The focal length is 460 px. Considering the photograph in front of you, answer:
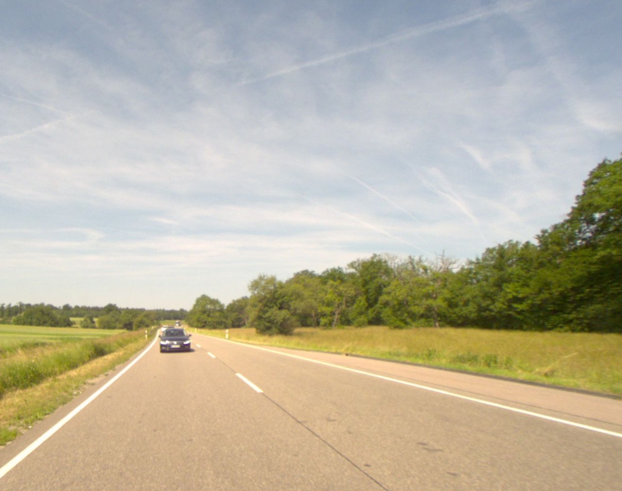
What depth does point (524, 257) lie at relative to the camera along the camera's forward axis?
249ft

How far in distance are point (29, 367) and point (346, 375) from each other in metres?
9.81

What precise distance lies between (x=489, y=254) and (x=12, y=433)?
295 feet

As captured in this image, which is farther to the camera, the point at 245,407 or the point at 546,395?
the point at 546,395

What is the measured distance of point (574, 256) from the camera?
65664 millimetres

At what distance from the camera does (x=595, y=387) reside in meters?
14.3

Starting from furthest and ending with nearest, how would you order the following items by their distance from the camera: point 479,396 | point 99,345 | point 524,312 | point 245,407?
point 524,312 > point 99,345 > point 479,396 > point 245,407

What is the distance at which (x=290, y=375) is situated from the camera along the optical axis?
14.3 m

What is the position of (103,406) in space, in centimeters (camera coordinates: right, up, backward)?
(-429, -331, -856)

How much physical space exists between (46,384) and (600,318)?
204ft

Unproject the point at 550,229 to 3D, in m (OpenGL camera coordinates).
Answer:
(28.61, 1.10, -71.23)

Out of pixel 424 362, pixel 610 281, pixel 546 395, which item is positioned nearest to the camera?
pixel 546 395

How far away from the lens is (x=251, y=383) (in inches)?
480

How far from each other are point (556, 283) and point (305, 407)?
66316 millimetres

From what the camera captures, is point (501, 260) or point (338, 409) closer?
point (338, 409)

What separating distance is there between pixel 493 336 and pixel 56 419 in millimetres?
48837

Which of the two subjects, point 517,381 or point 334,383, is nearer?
point 334,383

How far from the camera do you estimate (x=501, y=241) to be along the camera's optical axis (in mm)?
91149

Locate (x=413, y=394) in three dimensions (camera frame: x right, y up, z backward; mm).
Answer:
(2175, -3382, -11035)

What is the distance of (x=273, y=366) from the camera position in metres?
17.2

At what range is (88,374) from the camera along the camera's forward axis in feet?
47.8

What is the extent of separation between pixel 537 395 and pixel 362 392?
3760mm

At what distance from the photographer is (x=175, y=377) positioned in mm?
13702
